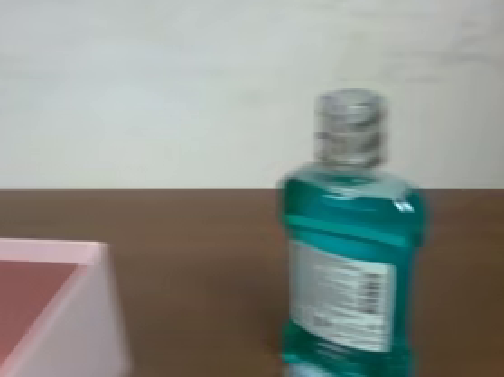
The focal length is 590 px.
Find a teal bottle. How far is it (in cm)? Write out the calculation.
Position in the image: (351, 255)
Edge pixels: (289, 246), (420, 246)
Size in pixels = 420 − 289 = 131 px
Actual size ≈ 6.9 cm
Distance from the camera = focal length × actual size ÷ size in pixels = 590 × 6.9 ÷ 131 = 31.1 cm
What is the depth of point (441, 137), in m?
0.59
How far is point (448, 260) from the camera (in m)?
0.49
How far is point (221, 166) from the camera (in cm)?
63.3
